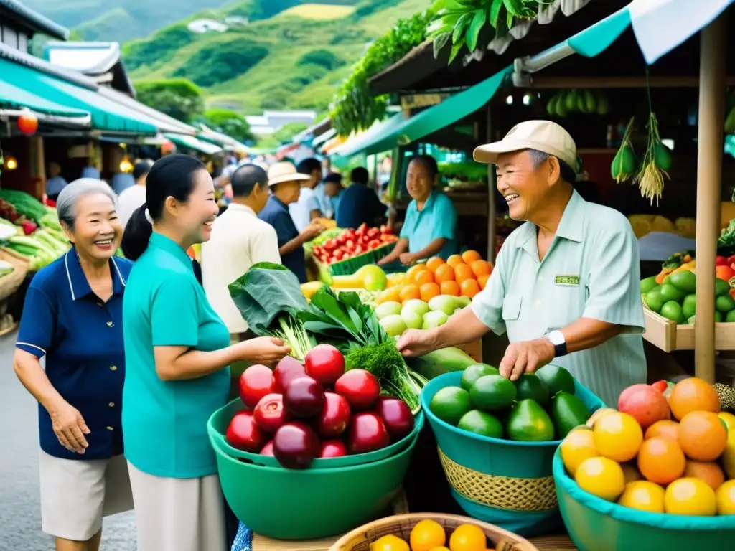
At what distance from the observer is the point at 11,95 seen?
34.0 ft

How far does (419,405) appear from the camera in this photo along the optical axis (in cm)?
224

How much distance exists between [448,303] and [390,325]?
0.51 m

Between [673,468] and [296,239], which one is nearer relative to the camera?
[673,468]

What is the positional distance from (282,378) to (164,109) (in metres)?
51.0

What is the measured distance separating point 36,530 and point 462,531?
11.2 ft

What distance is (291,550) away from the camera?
1.89 meters

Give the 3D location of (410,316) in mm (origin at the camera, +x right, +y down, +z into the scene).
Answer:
(238, 226, 3982)

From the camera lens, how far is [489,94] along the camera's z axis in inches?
189

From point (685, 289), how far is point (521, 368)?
2321 millimetres

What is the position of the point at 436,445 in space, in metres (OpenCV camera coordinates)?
(0.21, 0.53, 2.27)

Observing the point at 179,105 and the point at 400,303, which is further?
the point at 179,105

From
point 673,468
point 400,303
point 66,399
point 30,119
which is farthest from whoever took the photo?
point 30,119

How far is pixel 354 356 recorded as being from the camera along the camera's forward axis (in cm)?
229

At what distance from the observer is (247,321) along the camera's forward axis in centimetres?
284

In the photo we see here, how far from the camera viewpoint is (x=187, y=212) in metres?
2.38

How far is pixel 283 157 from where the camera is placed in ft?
115

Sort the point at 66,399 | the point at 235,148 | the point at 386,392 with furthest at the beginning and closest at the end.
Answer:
the point at 235,148
the point at 66,399
the point at 386,392

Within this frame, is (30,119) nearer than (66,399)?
No

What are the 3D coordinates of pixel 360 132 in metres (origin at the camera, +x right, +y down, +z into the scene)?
(-0.12, -2.46, 12.49)

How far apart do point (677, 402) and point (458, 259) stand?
3374 millimetres

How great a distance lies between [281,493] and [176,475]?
2.23 feet

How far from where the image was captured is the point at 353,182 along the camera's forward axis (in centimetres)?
1052
